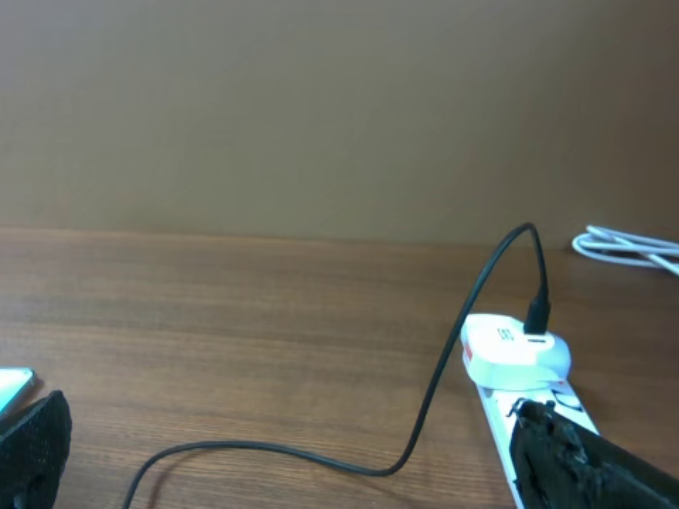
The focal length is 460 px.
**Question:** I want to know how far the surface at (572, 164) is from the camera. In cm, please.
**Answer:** 61.4 cm

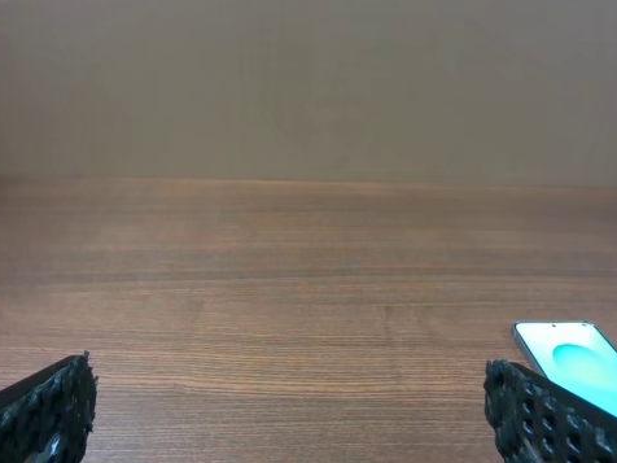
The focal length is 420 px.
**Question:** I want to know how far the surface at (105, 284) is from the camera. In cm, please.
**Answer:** 40.1 cm

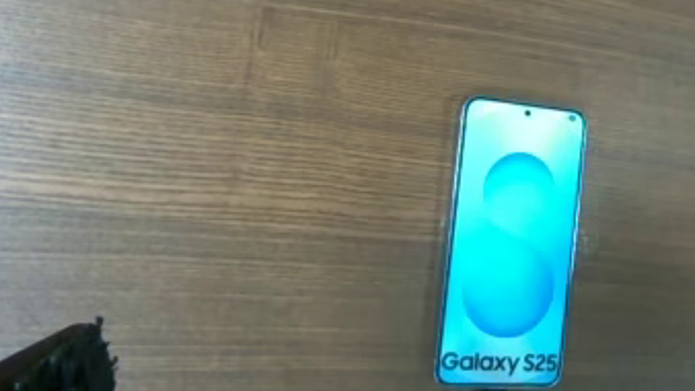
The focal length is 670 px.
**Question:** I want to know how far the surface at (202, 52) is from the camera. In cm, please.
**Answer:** 31.3 cm

